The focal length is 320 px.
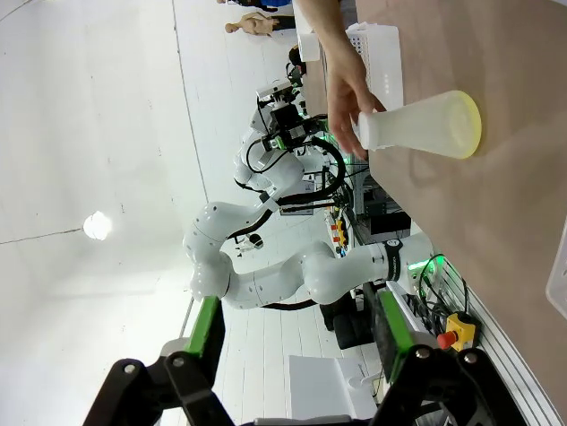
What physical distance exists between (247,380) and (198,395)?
2.561m

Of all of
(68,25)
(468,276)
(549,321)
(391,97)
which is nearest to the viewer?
(549,321)

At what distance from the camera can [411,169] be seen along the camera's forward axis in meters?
0.674

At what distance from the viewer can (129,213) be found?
4.278m

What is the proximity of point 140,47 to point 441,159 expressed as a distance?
412.2 centimetres

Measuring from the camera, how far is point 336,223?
2191 mm

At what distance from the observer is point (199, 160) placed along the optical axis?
4.173 meters

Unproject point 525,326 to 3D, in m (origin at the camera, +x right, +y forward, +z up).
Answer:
(0.314, 0.318, -0.147)

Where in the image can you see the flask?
(426, 125)

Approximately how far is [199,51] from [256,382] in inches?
145.85

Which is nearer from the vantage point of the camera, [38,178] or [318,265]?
[318,265]

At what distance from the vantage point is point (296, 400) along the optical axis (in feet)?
3.780

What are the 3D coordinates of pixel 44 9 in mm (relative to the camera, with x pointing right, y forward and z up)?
(-3295, 2901, 2813)

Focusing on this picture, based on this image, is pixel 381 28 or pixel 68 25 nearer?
pixel 381 28

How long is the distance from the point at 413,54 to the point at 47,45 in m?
4.762

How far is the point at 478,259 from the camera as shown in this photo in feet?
1.444

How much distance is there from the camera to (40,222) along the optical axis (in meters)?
3.449

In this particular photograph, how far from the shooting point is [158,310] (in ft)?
10.097
